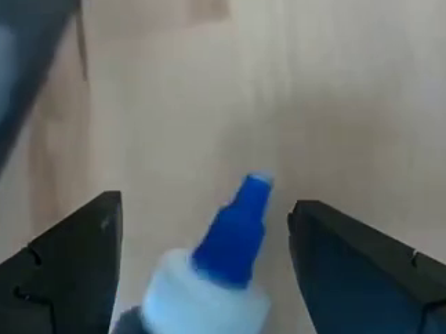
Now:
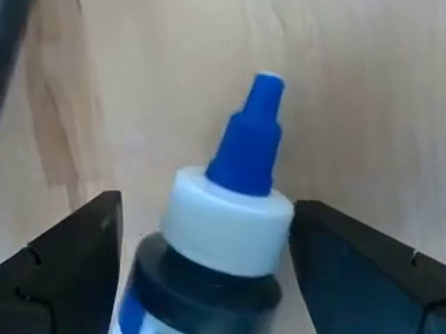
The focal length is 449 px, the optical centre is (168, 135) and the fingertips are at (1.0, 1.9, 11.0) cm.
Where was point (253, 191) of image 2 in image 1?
[233, 284]
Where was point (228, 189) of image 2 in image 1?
[210, 282]
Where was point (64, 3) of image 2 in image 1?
[73, 85]
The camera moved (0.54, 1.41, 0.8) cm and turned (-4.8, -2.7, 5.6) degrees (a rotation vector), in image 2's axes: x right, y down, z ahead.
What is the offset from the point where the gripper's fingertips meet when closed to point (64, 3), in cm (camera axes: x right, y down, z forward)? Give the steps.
Same point in image 1: (73, 85)
Lens distortion: small
With the camera's turn undone = (73, 85) rotated by (4.8, 2.7, -5.6) degrees = (88, 56)
Parallax in y = 56 - 3 = 53 px
Pixels from centre = 56 - 135 = -79 px
Depth = (focal length * move down - pixels from centre * move ahead) / parallax = (449 * 1.41 - (-79) * 0.8) / 53 = (633.09 - (-63.2)) / 53 = 696.29 / 53 = 13.1 cm
Right of the camera = (x - centre x) * depth / focal length = (64 - 168) * 13.1 / 449 = -3.0 cm
Down from the camera = (y - centre y) * depth / focal length = (3 - 135) * 13.1 / 449 = -3.9 cm
Offset = (right, down, depth) - fingertips = (-3.0, -3.9, 13.1) - (1.0, 1.9, 11.0) = (-4.0, -5.8, 2.1) cm
Is that point where the fingertips would close? no
